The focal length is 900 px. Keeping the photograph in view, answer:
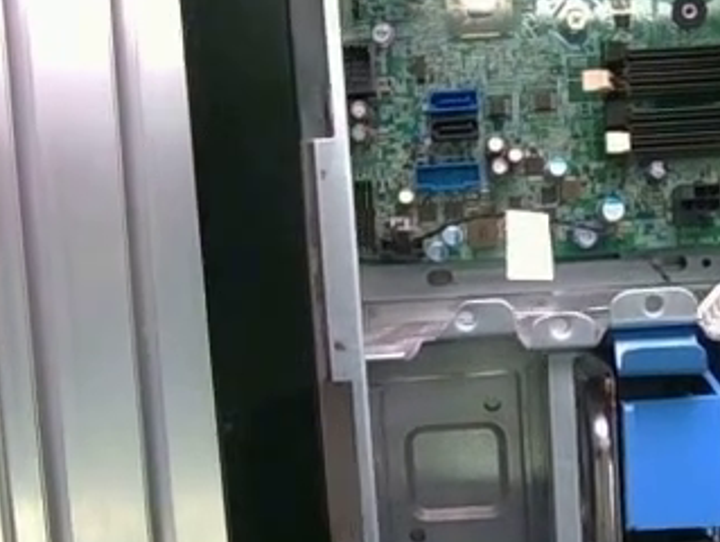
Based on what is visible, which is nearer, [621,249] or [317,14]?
[317,14]

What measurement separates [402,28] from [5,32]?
15.2 centimetres

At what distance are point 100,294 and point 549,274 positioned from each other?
0.183m

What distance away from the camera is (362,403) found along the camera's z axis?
17.0 centimetres

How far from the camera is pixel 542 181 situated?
1.036ft

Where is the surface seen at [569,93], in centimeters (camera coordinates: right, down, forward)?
(7.4, -6.2, 31.5)

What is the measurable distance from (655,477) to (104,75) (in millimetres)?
267

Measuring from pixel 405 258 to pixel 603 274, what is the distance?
7.2 cm

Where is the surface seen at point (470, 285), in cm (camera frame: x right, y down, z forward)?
(4.1, 0.6, 32.6)

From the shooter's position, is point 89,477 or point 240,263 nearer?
point 240,263

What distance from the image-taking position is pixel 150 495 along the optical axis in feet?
1.161

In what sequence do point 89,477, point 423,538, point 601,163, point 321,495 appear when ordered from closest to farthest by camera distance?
point 321,495, point 601,163, point 423,538, point 89,477

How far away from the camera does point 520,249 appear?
0.865ft

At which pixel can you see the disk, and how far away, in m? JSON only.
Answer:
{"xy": [669, 443], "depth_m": 0.172}

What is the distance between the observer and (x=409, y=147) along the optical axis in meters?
0.323

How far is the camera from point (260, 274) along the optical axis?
0.166 m

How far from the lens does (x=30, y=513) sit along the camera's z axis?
361mm

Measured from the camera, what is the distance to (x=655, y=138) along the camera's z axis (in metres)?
0.305
